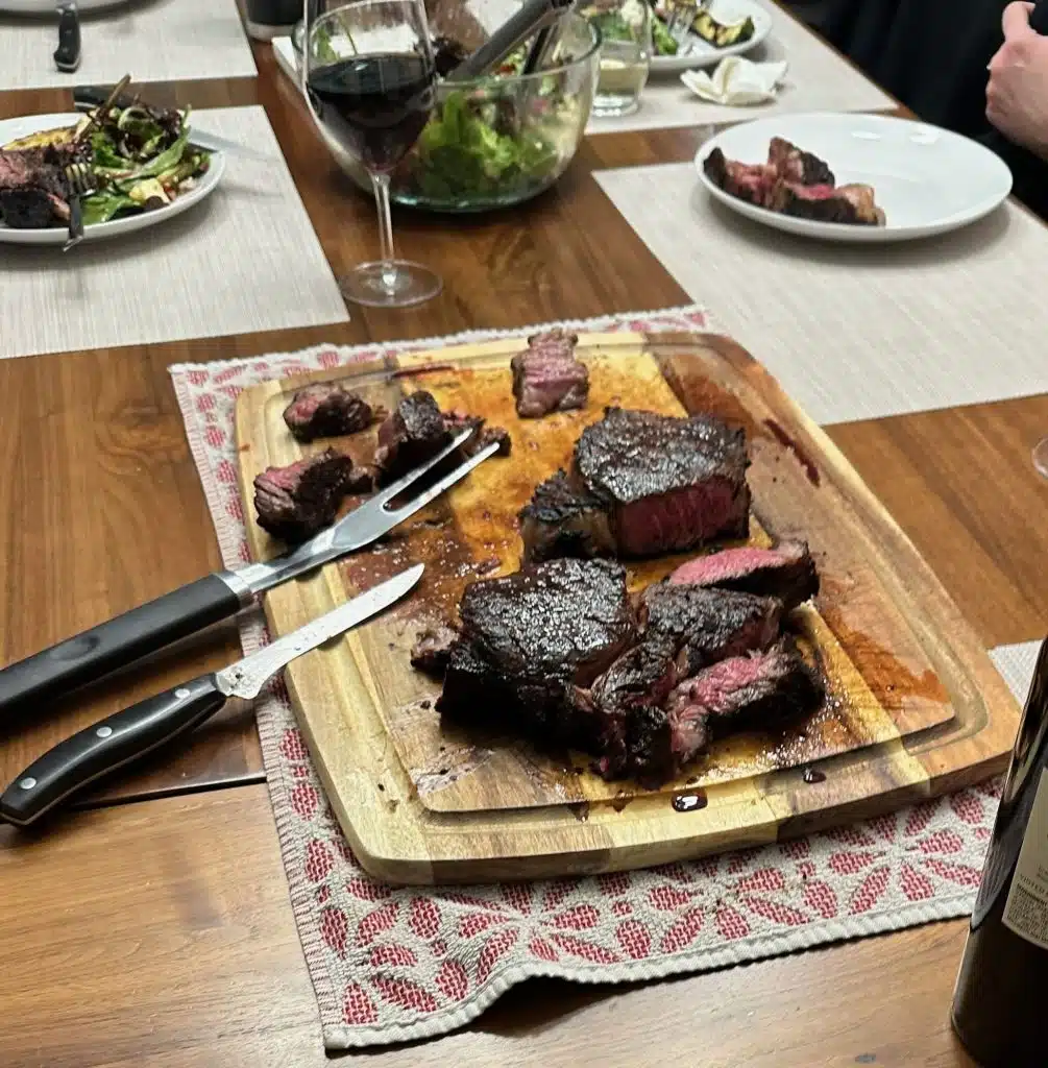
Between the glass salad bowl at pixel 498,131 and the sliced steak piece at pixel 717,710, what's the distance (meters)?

roughly 0.688 m

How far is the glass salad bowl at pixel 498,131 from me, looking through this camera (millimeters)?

roughly 1559 mm

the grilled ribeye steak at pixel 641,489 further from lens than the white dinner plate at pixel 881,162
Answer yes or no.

no

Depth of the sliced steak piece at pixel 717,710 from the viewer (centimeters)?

roughly 103.2 cm

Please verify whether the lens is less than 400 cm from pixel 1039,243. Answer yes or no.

yes

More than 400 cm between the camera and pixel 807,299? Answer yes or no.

no

